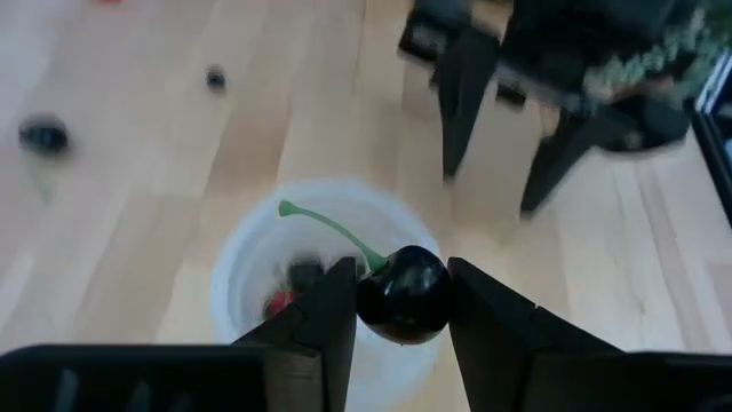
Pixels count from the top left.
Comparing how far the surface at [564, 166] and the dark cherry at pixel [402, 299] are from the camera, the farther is the surface at [564, 166].
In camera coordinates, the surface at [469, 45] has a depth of 21 cm.
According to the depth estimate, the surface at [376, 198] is 29 cm from the camera.
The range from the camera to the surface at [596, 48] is 22 cm.
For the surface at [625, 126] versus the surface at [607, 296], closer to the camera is the surface at [625, 126].
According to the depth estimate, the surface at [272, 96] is 31 cm from the camera.
